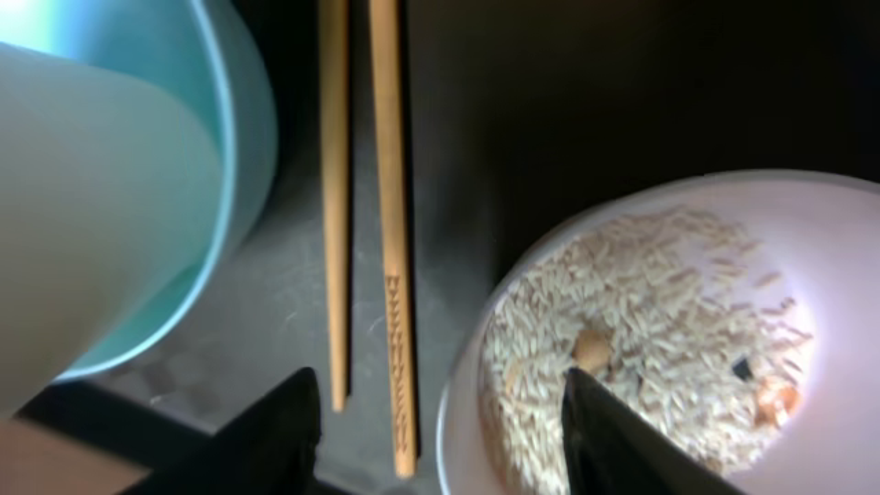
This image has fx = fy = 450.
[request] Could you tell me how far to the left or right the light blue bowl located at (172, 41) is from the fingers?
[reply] 7.4 centimetres to the left or so.
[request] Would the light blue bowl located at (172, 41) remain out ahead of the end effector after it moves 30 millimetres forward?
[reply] yes
